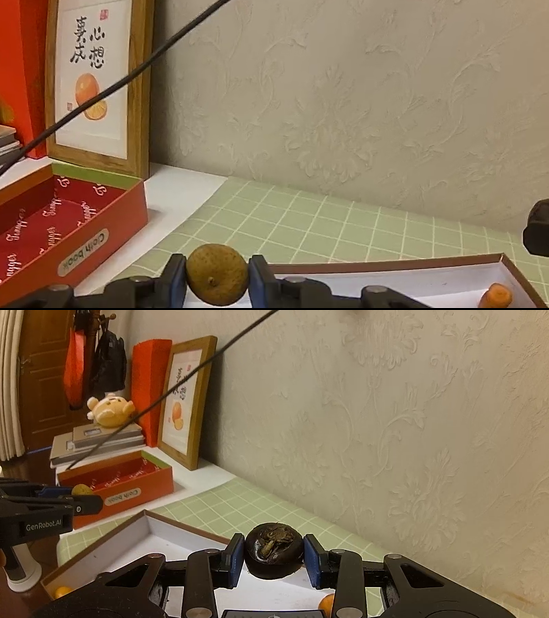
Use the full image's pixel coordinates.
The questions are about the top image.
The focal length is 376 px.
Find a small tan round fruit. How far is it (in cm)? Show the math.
Pixel: (216, 273)
Endpoints: (217, 243), (217, 306)
Span in the image = 306 − 243 = 63 px
Real span ≈ 2.5 cm
Distance from the camera = focal length × real span ÷ span in the image = 376 × 2.5 ÷ 63 = 14.9 cm
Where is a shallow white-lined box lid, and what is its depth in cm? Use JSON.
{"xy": [380, 275], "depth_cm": 30.4}
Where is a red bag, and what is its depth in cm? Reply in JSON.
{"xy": [9, 56], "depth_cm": 62.4}
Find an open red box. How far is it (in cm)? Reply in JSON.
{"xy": [48, 231], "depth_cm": 44.7}
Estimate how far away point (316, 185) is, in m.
0.54
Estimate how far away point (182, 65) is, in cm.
57.4
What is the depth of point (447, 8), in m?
0.36
